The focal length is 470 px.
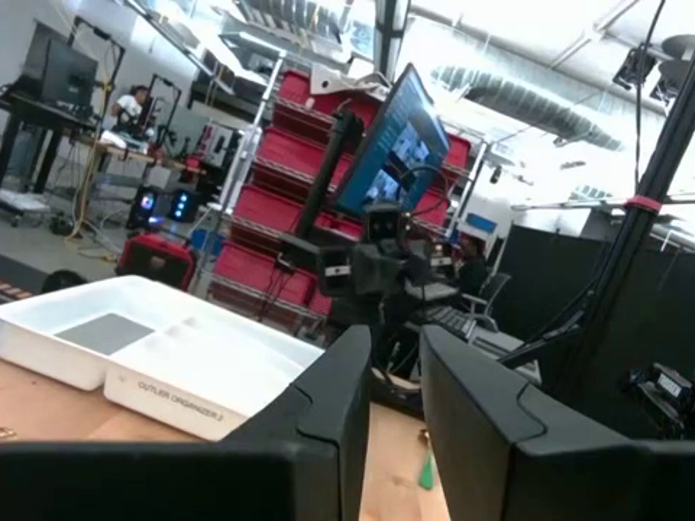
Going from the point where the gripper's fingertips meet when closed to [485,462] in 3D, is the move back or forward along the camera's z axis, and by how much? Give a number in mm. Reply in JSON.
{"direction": "back", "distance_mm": 38}

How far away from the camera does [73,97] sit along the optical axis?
4072 mm

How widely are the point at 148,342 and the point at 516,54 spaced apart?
16.095 feet

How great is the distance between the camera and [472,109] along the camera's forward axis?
16.660ft

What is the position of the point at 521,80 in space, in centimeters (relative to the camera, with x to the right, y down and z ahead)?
(173.3, -178.8, 461.0)

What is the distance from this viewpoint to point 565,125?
183.17 inches

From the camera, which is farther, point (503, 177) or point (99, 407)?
point (503, 177)

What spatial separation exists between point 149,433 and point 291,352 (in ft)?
0.906

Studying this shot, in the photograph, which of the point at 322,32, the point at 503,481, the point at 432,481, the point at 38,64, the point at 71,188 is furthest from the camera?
the point at 322,32

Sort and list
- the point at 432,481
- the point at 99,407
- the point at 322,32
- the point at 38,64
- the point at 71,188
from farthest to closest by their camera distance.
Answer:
the point at 322,32 → the point at 71,188 → the point at 38,64 → the point at 432,481 → the point at 99,407

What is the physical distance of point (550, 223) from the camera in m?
5.065

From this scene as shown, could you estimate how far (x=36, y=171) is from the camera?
4.145m

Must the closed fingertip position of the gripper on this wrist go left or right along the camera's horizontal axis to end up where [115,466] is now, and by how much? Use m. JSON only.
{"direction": "left", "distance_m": 0.030}

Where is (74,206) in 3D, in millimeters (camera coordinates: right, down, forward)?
(-2418, -481, 4196)

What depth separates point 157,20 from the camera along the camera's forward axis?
5081mm

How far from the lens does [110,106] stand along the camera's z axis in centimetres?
443.6

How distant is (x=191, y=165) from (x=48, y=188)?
50.17 inches

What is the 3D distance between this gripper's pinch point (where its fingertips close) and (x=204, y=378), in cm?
48.0

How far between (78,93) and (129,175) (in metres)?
0.823

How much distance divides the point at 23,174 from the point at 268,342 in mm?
4343

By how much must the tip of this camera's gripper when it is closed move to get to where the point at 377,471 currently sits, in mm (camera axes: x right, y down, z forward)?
(21, 220, 422)

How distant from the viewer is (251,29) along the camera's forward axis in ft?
16.909

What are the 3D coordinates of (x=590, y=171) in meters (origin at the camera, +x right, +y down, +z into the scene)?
(2.638, -0.968, 5.020)

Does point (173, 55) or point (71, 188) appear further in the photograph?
point (173, 55)

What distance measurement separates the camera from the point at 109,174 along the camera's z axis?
4375 millimetres

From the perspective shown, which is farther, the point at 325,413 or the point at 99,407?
the point at 99,407

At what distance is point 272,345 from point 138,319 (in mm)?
201
